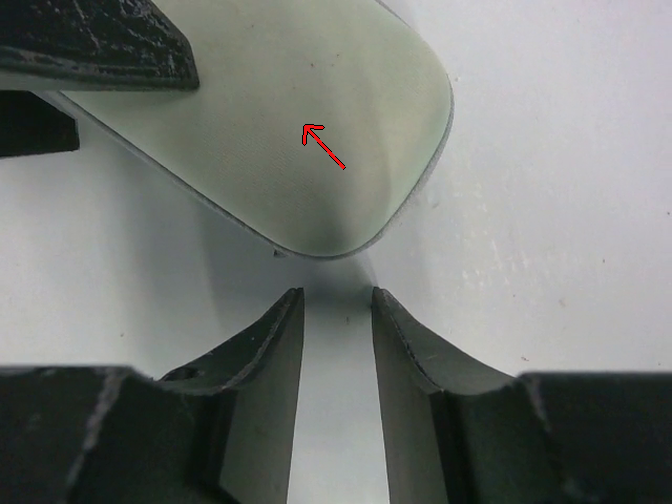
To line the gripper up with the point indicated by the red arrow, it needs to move 0.007 m to the left.
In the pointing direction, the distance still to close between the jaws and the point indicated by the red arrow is 0.017 m.
